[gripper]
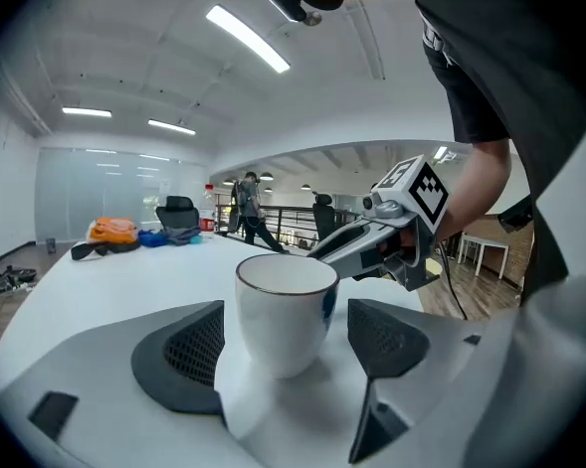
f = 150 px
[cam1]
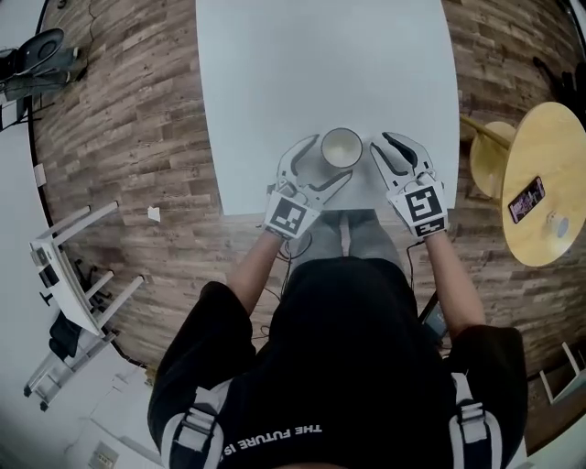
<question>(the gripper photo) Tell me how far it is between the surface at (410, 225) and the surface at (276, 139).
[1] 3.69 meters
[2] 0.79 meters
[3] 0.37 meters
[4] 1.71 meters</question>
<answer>[1]</answer>
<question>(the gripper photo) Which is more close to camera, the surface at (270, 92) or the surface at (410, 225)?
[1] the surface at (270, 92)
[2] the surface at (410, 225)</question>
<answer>[2]</answer>
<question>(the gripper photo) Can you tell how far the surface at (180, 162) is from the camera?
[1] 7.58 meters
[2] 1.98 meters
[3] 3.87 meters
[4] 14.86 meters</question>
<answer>[3]</answer>
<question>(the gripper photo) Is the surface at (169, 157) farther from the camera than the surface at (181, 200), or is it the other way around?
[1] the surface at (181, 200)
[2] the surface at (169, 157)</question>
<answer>[2]</answer>
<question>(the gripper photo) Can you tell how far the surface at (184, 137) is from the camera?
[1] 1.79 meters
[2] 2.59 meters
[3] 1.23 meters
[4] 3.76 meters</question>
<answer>[4]</answer>
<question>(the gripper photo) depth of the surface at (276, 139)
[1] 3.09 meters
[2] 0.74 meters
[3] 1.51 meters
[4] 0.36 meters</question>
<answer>[1]</answer>
